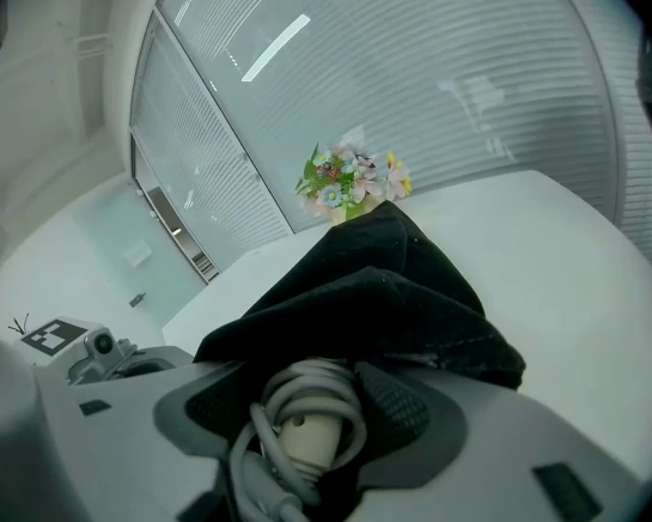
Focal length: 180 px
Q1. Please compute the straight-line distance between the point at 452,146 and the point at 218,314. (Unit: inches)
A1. 28.5 in

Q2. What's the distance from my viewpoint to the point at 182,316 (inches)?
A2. 22.4 in

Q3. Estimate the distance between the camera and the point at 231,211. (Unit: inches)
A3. 34.4 in

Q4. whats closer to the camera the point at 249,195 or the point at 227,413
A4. the point at 227,413

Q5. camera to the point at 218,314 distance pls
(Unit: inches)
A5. 16.1 in

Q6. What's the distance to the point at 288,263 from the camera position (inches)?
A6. 18.5 in

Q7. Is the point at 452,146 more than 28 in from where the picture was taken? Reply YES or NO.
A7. NO

